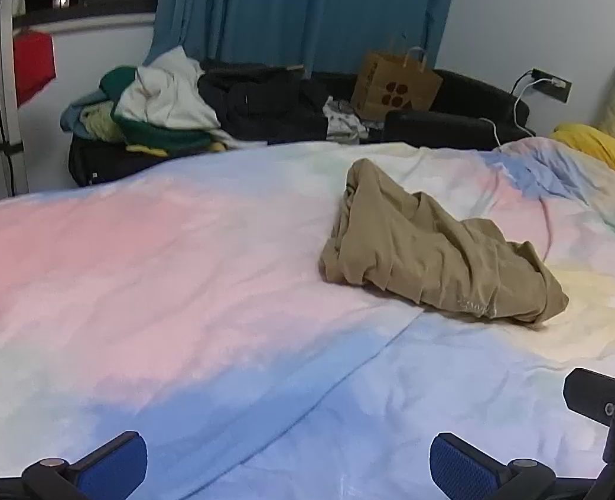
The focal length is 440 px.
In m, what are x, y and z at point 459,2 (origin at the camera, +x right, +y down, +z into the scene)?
(0.732, -1.231, 1.812)

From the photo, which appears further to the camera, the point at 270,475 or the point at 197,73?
the point at 197,73

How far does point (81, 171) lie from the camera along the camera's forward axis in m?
1.196

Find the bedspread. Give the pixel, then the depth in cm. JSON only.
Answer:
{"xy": [107, 297], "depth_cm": 39.5}

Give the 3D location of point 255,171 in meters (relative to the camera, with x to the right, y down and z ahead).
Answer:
(-0.076, -0.118, 0.646)

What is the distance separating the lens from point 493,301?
0.443 m

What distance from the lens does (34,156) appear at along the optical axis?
140.8cm

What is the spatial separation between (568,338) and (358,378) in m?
0.301

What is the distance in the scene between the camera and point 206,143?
48.12 inches

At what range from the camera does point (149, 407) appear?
0.982 ft

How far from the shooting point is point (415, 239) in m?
0.488

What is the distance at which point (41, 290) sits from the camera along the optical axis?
0.387m

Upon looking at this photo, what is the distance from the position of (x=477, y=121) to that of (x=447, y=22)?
886mm

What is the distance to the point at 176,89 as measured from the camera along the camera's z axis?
3.866 ft

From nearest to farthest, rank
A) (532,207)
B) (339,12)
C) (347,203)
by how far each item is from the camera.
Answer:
(347,203) → (532,207) → (339,12)

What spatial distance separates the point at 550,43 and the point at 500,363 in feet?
5.306

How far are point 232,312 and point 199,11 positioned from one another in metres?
1.450

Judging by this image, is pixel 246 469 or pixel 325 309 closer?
pixel 246 469
